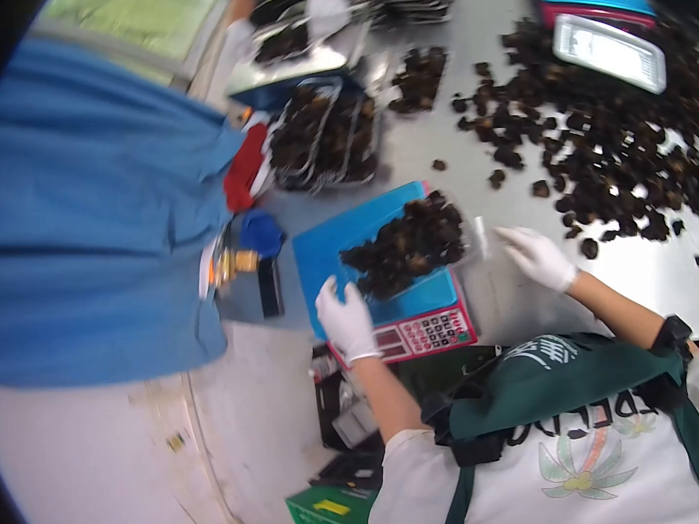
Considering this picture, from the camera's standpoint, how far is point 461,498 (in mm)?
162

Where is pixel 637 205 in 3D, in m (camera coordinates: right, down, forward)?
(0.513, -0.118, 0.347)

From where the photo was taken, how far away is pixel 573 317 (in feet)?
1.408

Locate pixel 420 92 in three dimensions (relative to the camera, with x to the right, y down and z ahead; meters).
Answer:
(0.140, -0.384, 0.582)

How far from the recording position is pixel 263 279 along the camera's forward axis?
81.8cm

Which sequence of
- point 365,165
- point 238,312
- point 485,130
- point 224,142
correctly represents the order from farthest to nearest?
1. point 238,312
2. point 224,142
3. point 365,165
4. point 485,130

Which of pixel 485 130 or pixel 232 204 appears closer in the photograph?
pixel 485 130

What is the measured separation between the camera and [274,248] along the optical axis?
2.622ft

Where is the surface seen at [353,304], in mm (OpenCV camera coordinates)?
(5, 64, 448)

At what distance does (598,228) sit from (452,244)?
0.294 m

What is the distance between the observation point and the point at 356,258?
0.513 m

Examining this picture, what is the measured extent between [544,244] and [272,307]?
67.9cm

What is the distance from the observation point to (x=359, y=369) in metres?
0.419

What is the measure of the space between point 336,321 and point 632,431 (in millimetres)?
396

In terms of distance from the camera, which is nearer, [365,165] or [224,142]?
[365,165]

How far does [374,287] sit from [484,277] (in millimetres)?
214

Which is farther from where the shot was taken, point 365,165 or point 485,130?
point 365,165

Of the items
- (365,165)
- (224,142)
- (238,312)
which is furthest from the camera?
(238,312)

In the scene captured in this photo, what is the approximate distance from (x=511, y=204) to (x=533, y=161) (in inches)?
3.94

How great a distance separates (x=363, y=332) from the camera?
1.399 ft

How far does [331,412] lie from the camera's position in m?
1.528

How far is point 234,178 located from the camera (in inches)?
33.27

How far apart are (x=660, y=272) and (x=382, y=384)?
1.838ft
